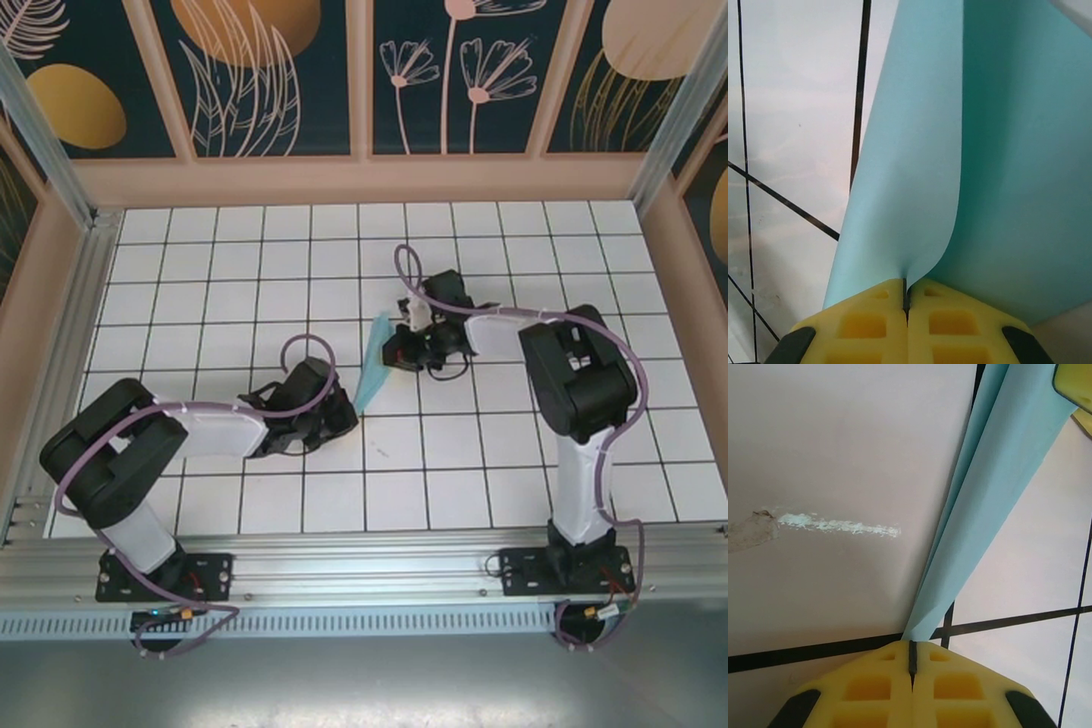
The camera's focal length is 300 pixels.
distance camera the paper at (1023, 166)
Roughly is fine. Say it as you would aloud.
Answer:
Seventy millimetres.
I'm trying to tell which is farther from the camera, pixel (1030, 347) or pixel (920, 287).
Answer:
Pixel (920, 287).
What's the straight distance from pixel (1075, 124) over to the paper at (1023, 166)? Roughly is fine. Say it as you would aloud.
Answer:
Fourteen millimetres.
Who's closer to the camera, pixel (783, 245) or pixel (862, 328)?
Answer:
Pixel (862, 328).
Is it pixel (889, 299) or pixel (807, 165) that's farther from the camera?
Answer:
Pixel (807, 165).
Tell me the distance from the viewpoint to pixel (1075, 124). Roughly is fine. Say it as you would aloud.
Answer:
Sixty-two millimetres.
